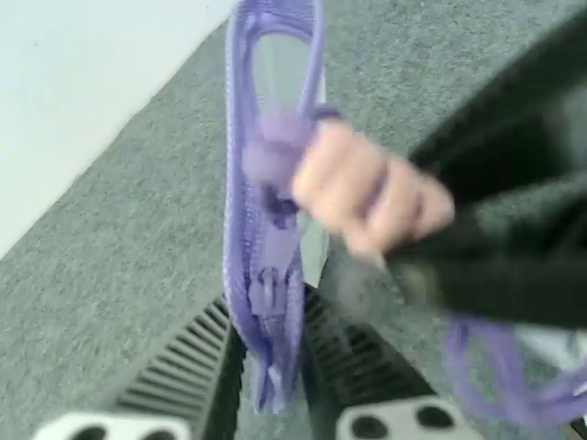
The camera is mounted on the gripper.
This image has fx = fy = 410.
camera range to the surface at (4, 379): 34.9 cm
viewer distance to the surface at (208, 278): 34.7 cm
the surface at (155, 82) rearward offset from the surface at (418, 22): 8.3 cm
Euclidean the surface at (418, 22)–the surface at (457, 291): 47.8 cm
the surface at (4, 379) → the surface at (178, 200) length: 21.3 cm
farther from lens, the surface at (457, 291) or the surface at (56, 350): the surface at (56, 350)
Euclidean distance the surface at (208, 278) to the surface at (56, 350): 14.3 cm
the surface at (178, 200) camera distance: 41.5 cm
